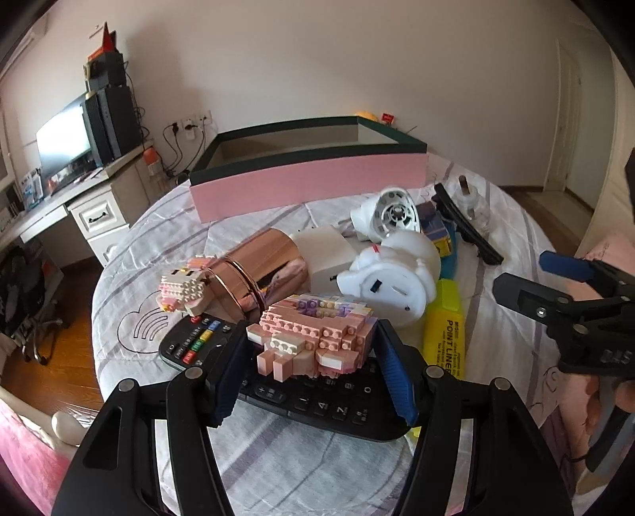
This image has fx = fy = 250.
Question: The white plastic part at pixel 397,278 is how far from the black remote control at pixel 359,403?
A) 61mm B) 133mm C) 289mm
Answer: A

